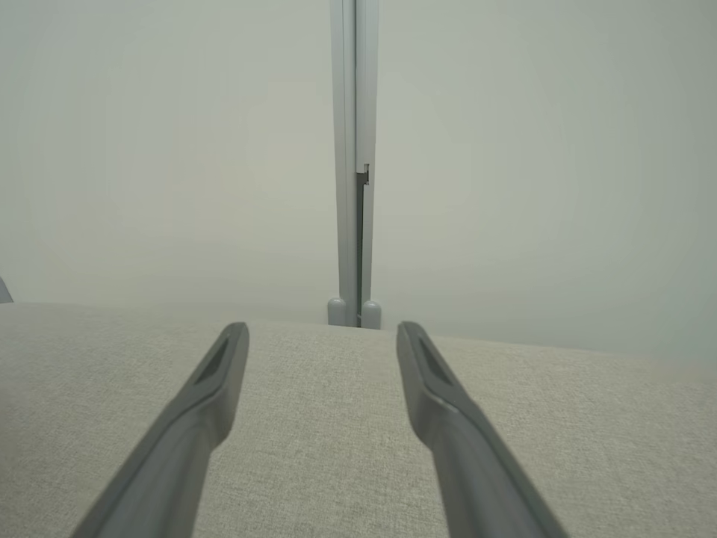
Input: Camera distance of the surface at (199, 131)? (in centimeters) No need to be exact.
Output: 66 cm
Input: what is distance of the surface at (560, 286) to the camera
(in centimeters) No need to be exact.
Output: 67 cm
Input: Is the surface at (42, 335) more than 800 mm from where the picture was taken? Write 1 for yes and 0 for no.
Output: 0
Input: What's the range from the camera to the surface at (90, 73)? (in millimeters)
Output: 645 mm
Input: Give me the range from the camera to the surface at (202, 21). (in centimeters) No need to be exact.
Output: 59 cm
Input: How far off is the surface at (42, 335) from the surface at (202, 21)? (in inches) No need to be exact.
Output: 21 in
